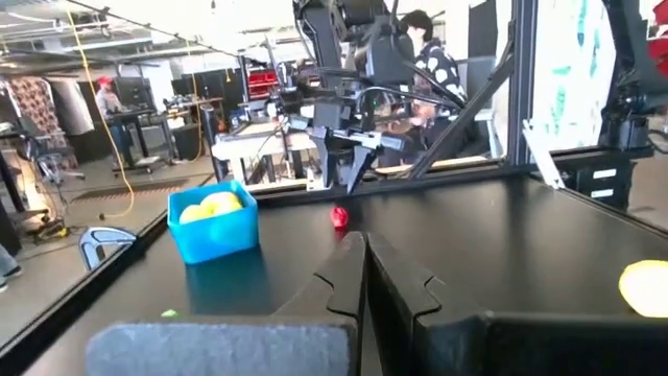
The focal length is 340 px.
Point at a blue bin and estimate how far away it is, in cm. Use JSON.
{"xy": [210, 238], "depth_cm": 46.6}
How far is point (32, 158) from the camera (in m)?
3.38
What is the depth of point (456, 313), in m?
0.06
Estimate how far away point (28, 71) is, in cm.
379.8
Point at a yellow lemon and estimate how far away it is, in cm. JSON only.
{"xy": [643, 280], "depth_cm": 27.2}
